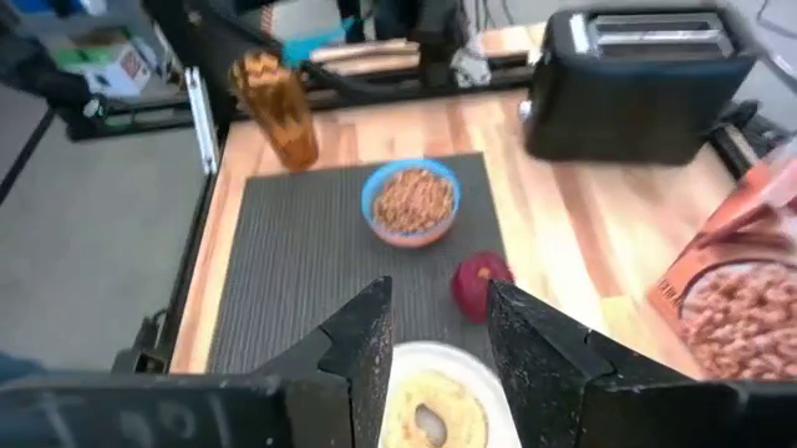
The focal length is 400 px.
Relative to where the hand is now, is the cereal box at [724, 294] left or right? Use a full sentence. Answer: To line up with the cereal box, the gripper must shift right.
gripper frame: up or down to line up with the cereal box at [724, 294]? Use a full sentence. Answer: To aim directly at the cereal box at [724, 294], the end effector must shift, in its own frame, down.
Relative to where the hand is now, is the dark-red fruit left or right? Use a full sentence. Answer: To line up with the dark-red fruit, the gripper must shift right.
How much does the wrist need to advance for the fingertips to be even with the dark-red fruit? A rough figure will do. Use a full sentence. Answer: The forward distance from the fingertips along the gripper's axis to the dark-red fruit is 0.28 m.
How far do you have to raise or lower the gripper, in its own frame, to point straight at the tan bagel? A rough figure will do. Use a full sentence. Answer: In the wrist camera image, the vertical offset of the tan bagel from the gripper's pointing line is 0.24 m down.
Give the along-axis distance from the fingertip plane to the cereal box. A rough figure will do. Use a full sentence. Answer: The forward offset of the cereal box from the gripper's fingertips along the gripper's pointing direction is 0.23 m.
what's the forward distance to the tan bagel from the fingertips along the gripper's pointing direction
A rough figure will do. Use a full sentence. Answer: Only counting the approach direction, the tan bagel is forward of the fingertip plane by 0.23 m.
